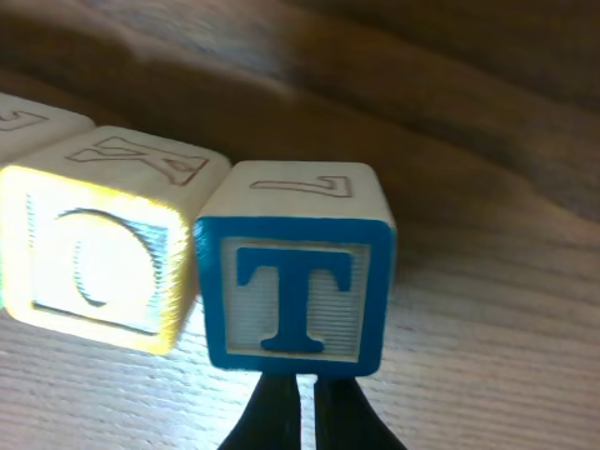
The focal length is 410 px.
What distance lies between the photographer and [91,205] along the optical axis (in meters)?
0.060

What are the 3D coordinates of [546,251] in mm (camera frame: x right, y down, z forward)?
(56, 6, 92)

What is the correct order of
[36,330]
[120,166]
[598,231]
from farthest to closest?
[36,330]
[598,231]
[120,166]

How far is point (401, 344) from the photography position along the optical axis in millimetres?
105

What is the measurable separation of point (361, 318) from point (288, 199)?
2.3cm

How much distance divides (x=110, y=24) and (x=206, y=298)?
57 mm

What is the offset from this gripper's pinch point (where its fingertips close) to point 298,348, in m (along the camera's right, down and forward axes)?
(0.001, -0.014, -0.027)

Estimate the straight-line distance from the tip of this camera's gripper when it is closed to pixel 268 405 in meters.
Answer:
0.030

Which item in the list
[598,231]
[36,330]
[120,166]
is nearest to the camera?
[120,166]

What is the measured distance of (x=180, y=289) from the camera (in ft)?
0.217

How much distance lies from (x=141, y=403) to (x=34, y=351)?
0.034m

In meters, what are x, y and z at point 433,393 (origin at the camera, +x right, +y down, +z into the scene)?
(0.036, 0.046, 0.111)

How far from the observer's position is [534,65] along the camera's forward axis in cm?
7.7

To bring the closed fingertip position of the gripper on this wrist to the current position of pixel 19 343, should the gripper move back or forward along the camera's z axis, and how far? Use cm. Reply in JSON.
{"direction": "forward", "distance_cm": 1.8}

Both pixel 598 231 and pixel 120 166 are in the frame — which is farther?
pixel 598 231

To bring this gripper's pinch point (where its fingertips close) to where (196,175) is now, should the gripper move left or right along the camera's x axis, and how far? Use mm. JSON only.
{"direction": "left", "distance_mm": 17}

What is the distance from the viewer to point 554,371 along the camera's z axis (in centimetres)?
10.5

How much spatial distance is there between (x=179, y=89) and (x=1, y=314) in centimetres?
8.2

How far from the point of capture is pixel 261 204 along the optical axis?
0.065 metres

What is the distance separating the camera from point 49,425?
12.6 cm

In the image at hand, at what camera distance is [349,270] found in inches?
2.48

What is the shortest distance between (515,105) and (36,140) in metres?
0.089

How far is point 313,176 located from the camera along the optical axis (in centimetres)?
7.7

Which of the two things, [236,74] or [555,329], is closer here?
[236,74]

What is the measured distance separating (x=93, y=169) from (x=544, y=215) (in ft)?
0.295

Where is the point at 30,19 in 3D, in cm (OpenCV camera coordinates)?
(-5.3, -4.1, 7.8)
